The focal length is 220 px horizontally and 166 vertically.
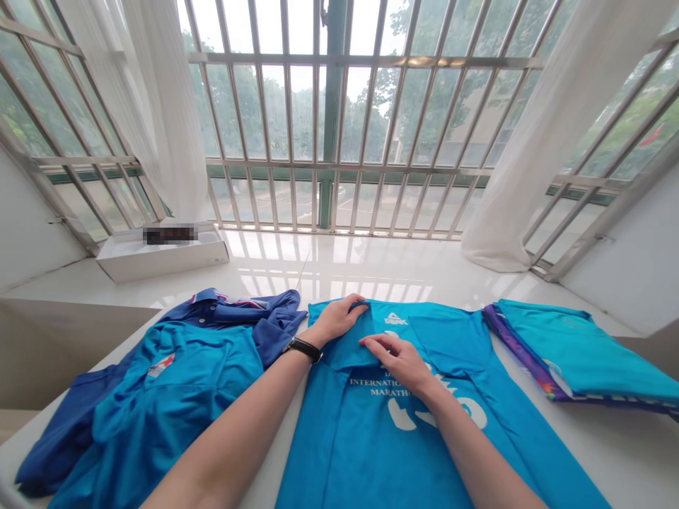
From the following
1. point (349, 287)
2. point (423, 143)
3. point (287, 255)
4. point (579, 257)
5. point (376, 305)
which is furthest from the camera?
point (349, 287)

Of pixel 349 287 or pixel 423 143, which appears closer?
pixel 423 143

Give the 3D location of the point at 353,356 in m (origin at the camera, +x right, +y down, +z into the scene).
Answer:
(0.023, 0.232, 0.379)

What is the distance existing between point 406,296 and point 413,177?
95.9cm

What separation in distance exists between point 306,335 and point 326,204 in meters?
0.897

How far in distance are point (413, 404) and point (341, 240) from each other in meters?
0.949

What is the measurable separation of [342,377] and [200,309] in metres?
0.341

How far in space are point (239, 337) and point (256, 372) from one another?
0.089 metres

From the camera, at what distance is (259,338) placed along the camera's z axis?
15.04 inches

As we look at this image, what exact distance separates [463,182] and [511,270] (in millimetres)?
540

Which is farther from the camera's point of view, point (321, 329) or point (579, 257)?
point (579, 257)

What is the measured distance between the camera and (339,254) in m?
1.263

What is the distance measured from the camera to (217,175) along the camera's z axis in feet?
3.279

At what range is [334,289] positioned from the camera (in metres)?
1.461

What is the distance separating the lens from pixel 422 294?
1451mm

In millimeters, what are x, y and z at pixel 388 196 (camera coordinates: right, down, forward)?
(227, -358, 1031)

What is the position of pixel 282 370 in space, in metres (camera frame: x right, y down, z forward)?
(-0.079, 0.214, 0.304)

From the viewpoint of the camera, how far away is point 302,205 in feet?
8.507

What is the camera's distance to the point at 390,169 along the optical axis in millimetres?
937

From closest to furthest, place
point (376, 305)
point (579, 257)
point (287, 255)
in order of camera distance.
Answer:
point (376, 305), point (579, 257), point (287, 255)

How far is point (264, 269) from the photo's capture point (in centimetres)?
143.9

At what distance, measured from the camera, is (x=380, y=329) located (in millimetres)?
461
